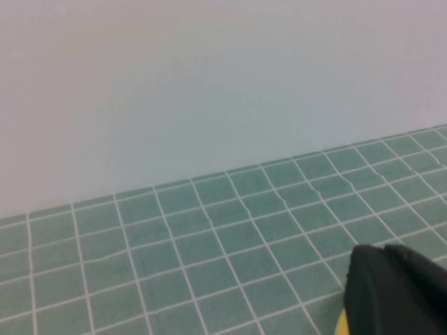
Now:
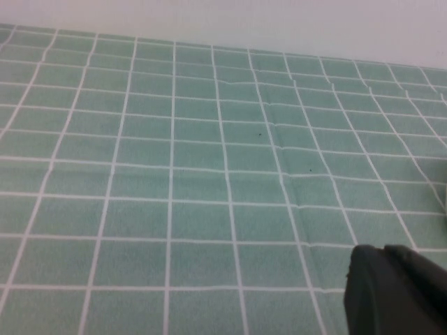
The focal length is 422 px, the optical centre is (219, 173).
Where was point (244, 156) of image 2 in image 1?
out of view
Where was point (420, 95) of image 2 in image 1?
[298, 202]
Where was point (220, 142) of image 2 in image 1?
out of view
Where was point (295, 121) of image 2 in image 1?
[178, 298]
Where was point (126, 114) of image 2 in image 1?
out of view
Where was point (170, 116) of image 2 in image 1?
out of view
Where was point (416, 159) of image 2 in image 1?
[308, 309]
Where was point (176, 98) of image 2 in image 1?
[38, 312]
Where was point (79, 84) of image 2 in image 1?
out of view
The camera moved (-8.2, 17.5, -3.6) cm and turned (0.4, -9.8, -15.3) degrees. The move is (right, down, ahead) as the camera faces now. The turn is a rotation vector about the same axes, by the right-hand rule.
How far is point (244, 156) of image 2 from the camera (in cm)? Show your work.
Match in image 1: out of view, so can't triangulate
Depth ≈ 39.4 cm
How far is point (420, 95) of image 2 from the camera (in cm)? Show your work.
Match in image 1: (298, 202)
Lens distortion: small
With the camera's turn undone = (298, 202) rotated by (-0.4, 9.8, 15.3) degrees = (364, 237)
Disparity in y = 237 − 95 = 142 px
Pixels from centre = 237 − 173 = 64 px
Depth = (focal length × move down − pixels from centre × move ahead) ÷ disparity = (422 × 17.5 − 64 × (-3.6)) ÷ 142 = (7385 − (-230.4)) ÷ 142 = 7615.4 ÷ 142 = 53.6 cm
